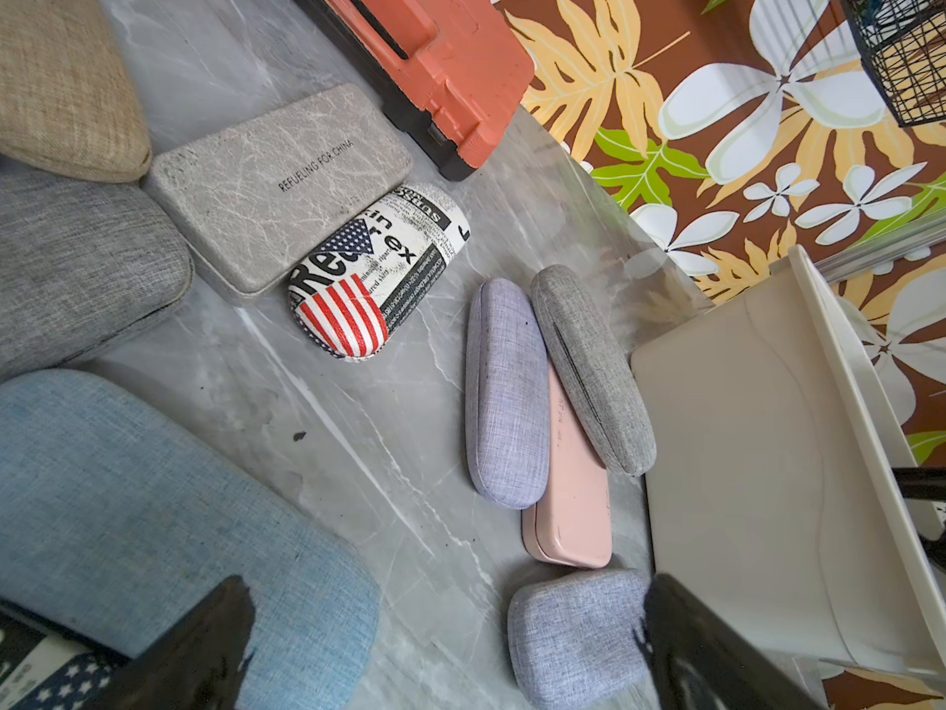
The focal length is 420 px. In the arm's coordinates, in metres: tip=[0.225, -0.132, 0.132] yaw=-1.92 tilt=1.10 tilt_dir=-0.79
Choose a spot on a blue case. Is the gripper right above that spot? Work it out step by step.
Blue case: at (114, 532)
Where the gripper would land: (298, 598)
Gap right in the picture ~ -0.062 m
Gap up in the picture ~ 0.018 m
Picture right, in the arm's axes = (cos(yaw), sin(yaw)) = (cos(-1.92), sin(-1.92)) = (-0.342, -0.940)
Picture up, in the arm's axes = (-sin(yaw), cos(yaw)) = (0.940, -0.342)
Move = gap right * picture right + gap up * picture up = -0.062 * (-0.342, -0.940) + 0.018 * (0.940, -0.342) = (0.038, 0.052) m
Goal = tip + move = (0.225, -0.132) + (0.038, 0.052) = (0.263, -0.080) m
Length of the move = sqrt(0.038**2 + 0.052**2) = 0.064 m
Lined up (within 0.02 m)? 0.064 >= 0.02, so no
